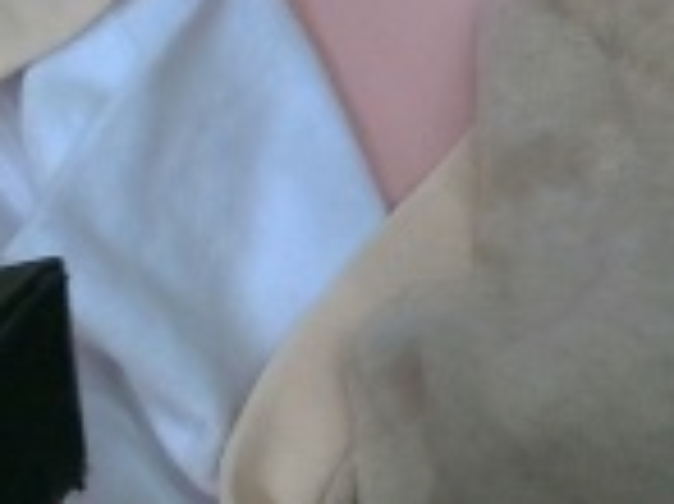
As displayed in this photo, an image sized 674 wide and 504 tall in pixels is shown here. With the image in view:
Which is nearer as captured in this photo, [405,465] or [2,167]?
[405,465]

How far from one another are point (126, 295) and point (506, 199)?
0.244 feet

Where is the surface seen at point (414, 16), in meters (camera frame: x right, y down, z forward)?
(0.017, -0.051, 0.215)

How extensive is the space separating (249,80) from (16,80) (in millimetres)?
48

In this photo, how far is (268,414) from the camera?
0.194m

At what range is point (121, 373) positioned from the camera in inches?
7.82

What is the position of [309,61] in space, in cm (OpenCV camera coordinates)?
(-0.5, -3.9, 20.7)

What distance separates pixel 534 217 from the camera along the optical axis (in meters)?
0.186

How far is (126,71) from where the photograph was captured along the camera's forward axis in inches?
7.80

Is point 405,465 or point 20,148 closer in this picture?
point 405,465

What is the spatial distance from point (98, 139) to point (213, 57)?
31 millimetres

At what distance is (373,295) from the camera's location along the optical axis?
0.655 feet

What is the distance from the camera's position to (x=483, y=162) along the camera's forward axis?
0.202m

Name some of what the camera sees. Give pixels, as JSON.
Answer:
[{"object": "tan sock", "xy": [589, 309]}]

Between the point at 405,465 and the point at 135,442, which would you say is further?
the point at 135,442

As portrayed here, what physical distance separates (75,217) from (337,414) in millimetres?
61

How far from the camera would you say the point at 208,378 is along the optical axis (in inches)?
7.49

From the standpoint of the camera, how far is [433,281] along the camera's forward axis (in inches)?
7.84
